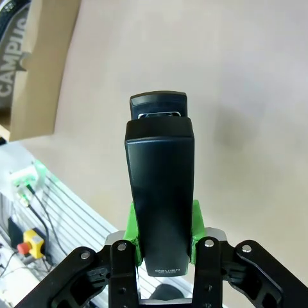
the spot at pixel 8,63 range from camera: 32.4 centimetres.
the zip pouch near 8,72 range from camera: 33.7 centimetres.
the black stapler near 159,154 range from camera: 9.6 centimetres.
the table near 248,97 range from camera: 22.2 centimetres.
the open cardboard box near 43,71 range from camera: 29.9 centimetres.
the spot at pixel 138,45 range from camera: 26.9 centimetres.
